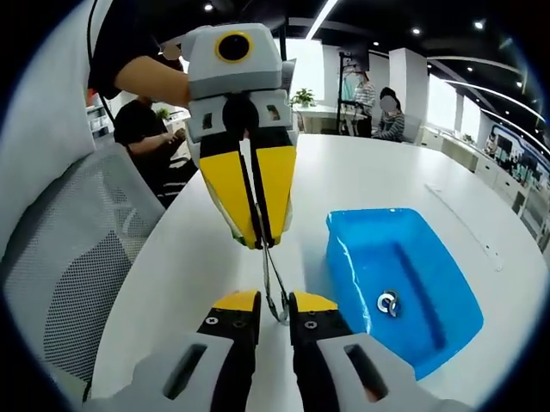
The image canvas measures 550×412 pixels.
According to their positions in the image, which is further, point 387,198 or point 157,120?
point 157,120

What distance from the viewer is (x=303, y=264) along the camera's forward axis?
7.41 inches

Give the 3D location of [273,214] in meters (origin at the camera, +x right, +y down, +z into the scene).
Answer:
(-0.001, 0.003, 0.072)

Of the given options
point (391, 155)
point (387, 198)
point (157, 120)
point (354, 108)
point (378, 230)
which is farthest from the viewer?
point (354, 108)

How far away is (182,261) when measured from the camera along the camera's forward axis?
0.629 ft

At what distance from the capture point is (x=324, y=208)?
0.27 metres

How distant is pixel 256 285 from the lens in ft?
0.55

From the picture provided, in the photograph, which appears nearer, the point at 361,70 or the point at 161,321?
the point at 161,321

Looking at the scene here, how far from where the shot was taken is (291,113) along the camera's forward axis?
0.378 feet

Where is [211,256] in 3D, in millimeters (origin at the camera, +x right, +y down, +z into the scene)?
(-75, 59, 199)

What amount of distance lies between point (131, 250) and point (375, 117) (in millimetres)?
2726

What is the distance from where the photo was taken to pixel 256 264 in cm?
19.0

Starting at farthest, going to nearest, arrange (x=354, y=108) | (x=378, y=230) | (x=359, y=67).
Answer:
(x=354, y=108) > (x=359, y=67) > (x=378, y=230)

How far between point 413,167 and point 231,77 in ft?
1.85

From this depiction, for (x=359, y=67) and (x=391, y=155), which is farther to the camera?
(x=359, y=67)

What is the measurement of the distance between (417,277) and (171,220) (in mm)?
350

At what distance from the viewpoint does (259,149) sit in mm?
90

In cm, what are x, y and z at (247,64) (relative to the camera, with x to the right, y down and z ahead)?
(-2.1, -11.0, 10.9)

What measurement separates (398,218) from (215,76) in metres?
0.24

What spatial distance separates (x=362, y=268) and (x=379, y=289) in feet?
0.10

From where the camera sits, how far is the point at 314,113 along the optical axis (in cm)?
199.0

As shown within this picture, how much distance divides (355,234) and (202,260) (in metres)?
0.18

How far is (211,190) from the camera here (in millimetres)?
78
